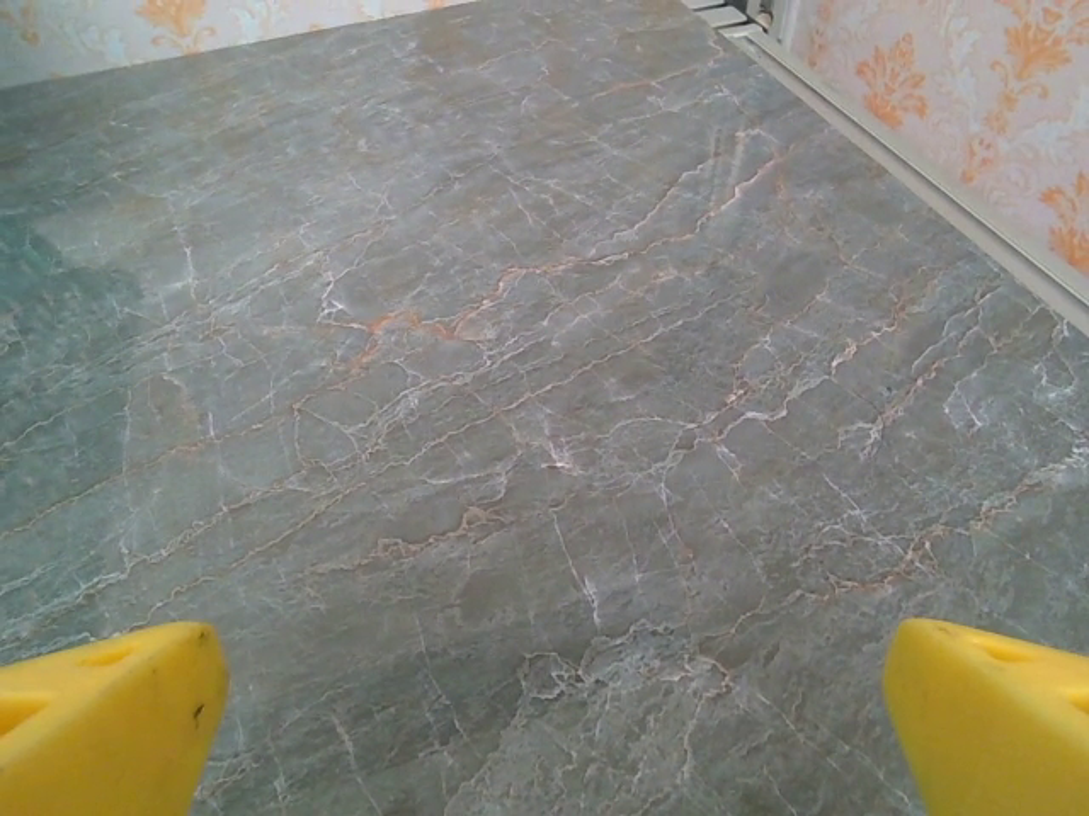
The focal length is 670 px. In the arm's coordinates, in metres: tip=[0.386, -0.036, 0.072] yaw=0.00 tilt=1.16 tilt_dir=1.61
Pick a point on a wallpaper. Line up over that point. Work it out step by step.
Wallpaper: pixel (980, 84)
Spot straight below the gripper: (574, 752)
Error right in the image: about 0.201 m
Error up in the image: about 0.288 m
Image right, in the arm's axes = (cos(yaw), sin(yaw)) = (cos(0.00), sin(0.00)) = (1.000, 0.000)
Image up, in the arm's axes = (-sin(yaw), cos(yaw)) = (0.000, 1.000)
Move = error right * image right + error up * image up = 0.201 * (1.000, 0.000) + 0.288 * (0.000, 1.000) = (0.201, 0.288) m
New position = tip + move = (0.386, -0.036) + (0.201, 0.288) = (0.587, 0.252) m
Distance to move = sqrt(0.201^2 + 0.288^2) = 0.351 m
Lined up already (within 0.02 m)? 0.351 >= 0.02, so no
